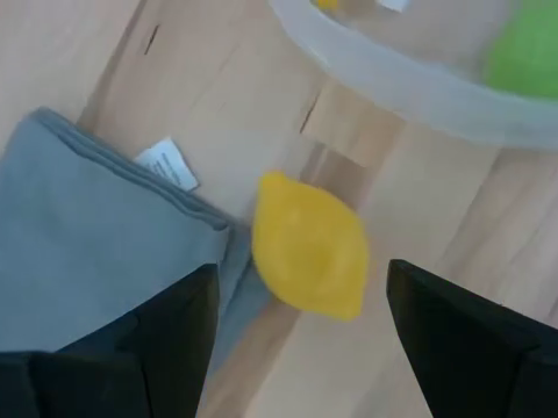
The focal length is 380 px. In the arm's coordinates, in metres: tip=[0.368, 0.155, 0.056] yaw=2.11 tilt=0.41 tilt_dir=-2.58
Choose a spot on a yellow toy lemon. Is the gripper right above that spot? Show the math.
Yellow toy lemon: pixel (310, 245)
Where the gripper would land: (296, 271)
Gap right in the image: about 0.006 m
Gap up in the image: about 0.009 m
Image right, in the arm's axes = (cos(yaw), sin(yaw)) = (cos(2.11), sin(2.11)) = (-0.513, 0.858)
Image up, in the arm's axes = (-sin(yaw), cos(yaw)) = (-0.858, -0.513)
Move = gap right * image right + gap up * image up = 0.006 * (-0.513, 0.858) + 0.009 * (-0.858, -0.513) = (-0.011, 0.001) m
Target = tip + move = (0.368, 0.155) + (-0.011, 0.001) = (0.357, 0.156) m
Distance to move = sqrt((-0.011)^2 + 0.001^2) = 0.011 m
Lined up (within 0.02 m)? 0.011 < 0.02, so yes
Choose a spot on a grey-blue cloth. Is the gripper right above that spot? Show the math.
Grey-blue cloth: pixel (88, 233)
Where the gripper would land: (296, 271)
Gap right in the image: about -0.086 m
Gap up in the image: about 0.014 m
Image right, in the arm's axes = (cos(yaw), sin(yaw)) = (cos(2.11), sin(2.11)) = (-0.513, 0.858)
Image up, in the arm's axes = (-sin(yaw), cos(yaw)) = (-0.858, -0.513)
Move = gap right * image right + gap up * image up = -0.086 * (-0.513, 0.858) + 0.014 * (-0.858, -0.513) = (0.032, -0.081) m
Target = tip + move = (0.368, 0.155) + (0.032, -0.081) = (0.400, 0.074) m
Distance to move = sqrt(0.032^2 + (-0.081)^2) = 0.087 m
Lined up (within 0.02 m)? 0.087 >= 0.02, so no
